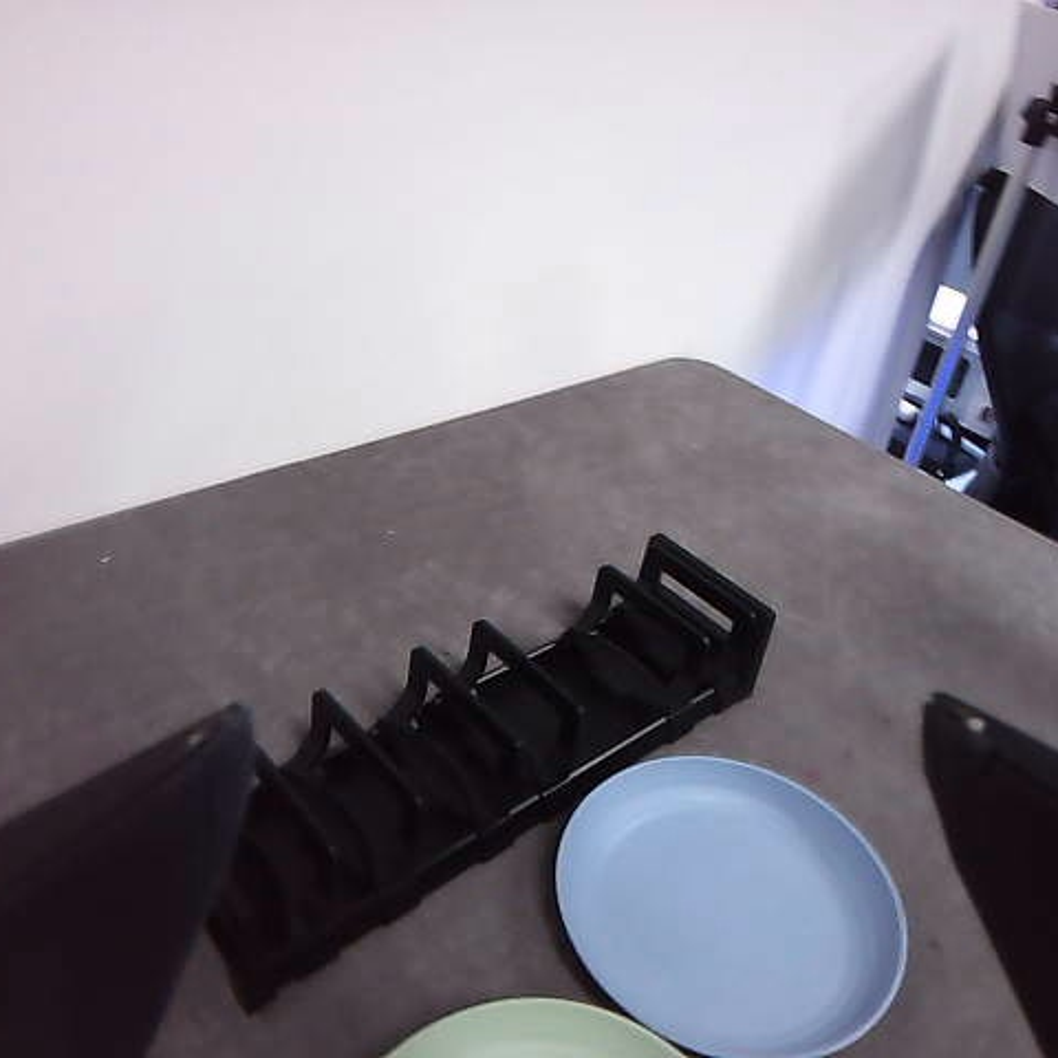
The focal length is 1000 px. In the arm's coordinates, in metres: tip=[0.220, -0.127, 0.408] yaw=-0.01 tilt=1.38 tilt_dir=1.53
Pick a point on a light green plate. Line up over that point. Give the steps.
Light green plate: at (508, 1026)
Spot straight below the gripper: below the image
Gap right in the image ≈ 0.004 m
Gap up in the image ≈ 0.195 m
Image right, in the arm's axes = (cos(yaw), sin(yaw)) = (cos(-0.01), sin(-0.01)) = (1.000, -0.010)
Image up, in the arm's axes = (-sin(yaw), cos(yaw)) = (0.010, 1.000)
Move = gap right * image right + gap up * image up = 0.004 * (1.000, -0.010) + 0.195 * (0.010, 1.000) = (0.006, 0.195) m
Goal = tip + move = (0.220, -0.127) + (0.006, 0.195) = (0.226, 0.068) m
Length of the move = sqrt(0.006^2 + 0.195^2) = 0.195 m
Lined up to begin with (within 0.02 m)? 0.195 >= 0.02, so no
